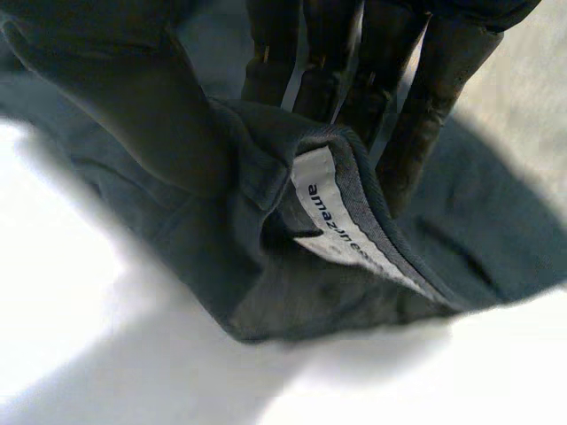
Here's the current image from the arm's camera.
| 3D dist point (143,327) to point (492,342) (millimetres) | 308 |
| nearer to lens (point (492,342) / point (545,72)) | point (492,342) |
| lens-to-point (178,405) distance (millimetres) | 214 |
